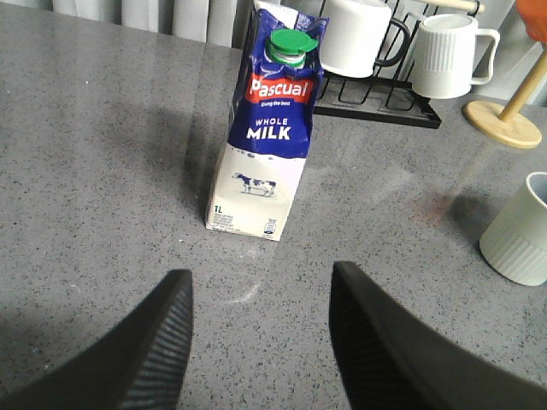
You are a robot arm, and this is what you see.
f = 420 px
Operator: Could you figure out which of the spot at (93, 225) and the spot at (400, 28) is farther away?
Robot: the spot at (400, 28)
Operator: The spot at (186, 284) closer than 50 mm to the lens? (Y/N)
Robot: N
Operator: From the camera's point of view, which is nearer: the spot at (469, 184) or the spot at (310, 284)?
Robot: the spot at (310, 284)
Operator: How far away from the viewer does the spot at (114, 99) sit?
Robot: approximately 531 mm
Operator: Distance of the spot at (312, 230) from the lens?
Robot: approximately 440 mm
Operator: How far from the spot at (400, 28) is the spot at (186, 284)?
Robot: approximately 544 mm
